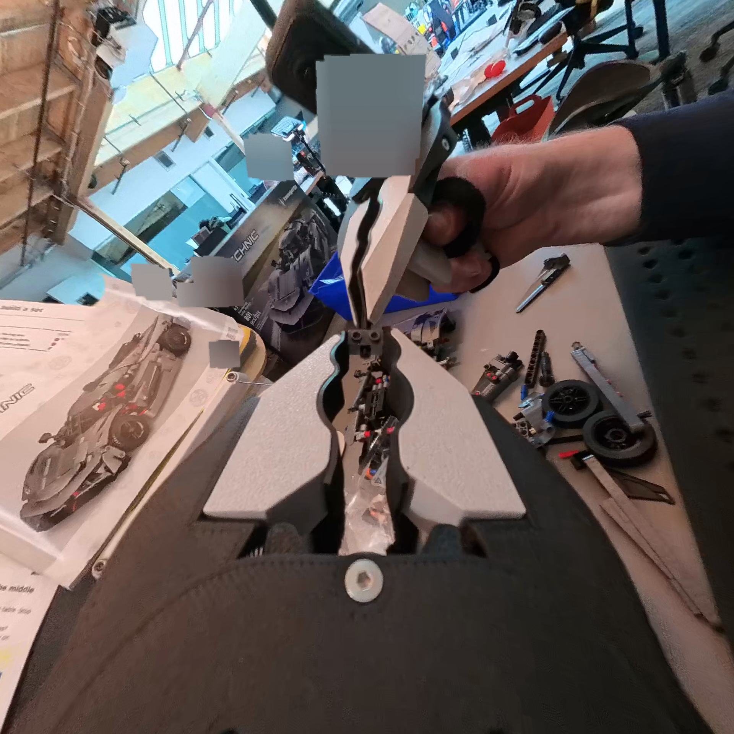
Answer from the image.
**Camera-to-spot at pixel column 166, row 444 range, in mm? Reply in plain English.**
Close to 300 mm.

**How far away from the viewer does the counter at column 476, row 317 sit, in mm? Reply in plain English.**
418 mm.

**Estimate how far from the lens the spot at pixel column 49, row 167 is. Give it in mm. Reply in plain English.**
4851 mm from the camera.

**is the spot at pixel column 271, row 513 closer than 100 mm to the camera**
Yes

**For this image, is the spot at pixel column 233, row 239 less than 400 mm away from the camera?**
No

